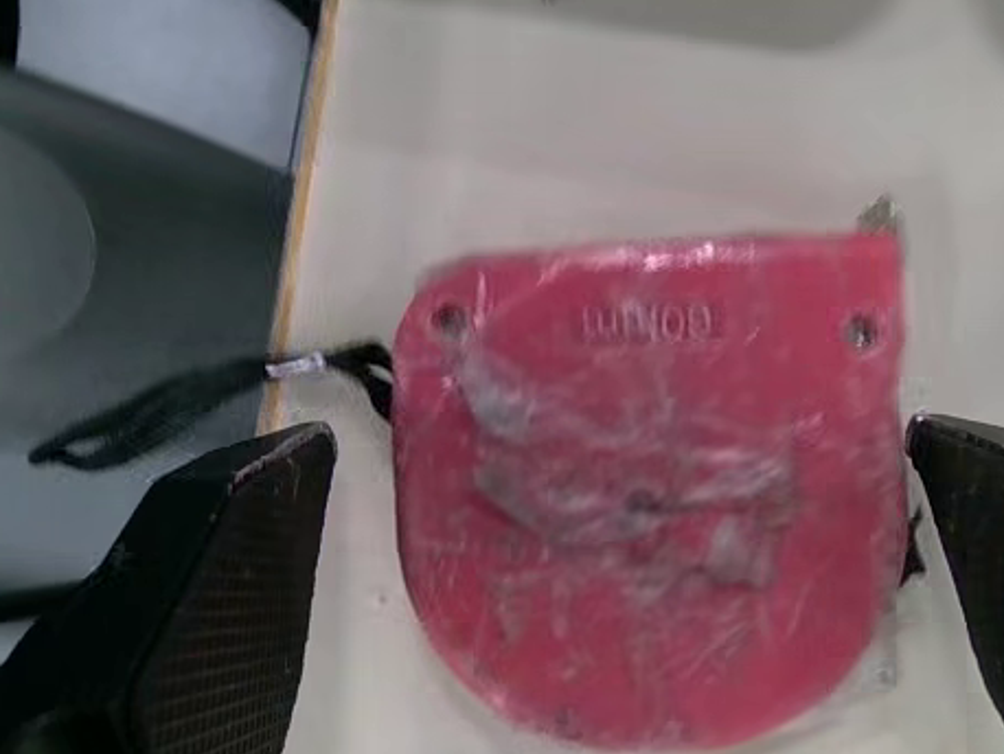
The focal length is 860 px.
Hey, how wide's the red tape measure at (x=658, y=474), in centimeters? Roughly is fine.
5 cm or so.
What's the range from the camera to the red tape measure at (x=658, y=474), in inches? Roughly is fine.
I'd say 3 in.
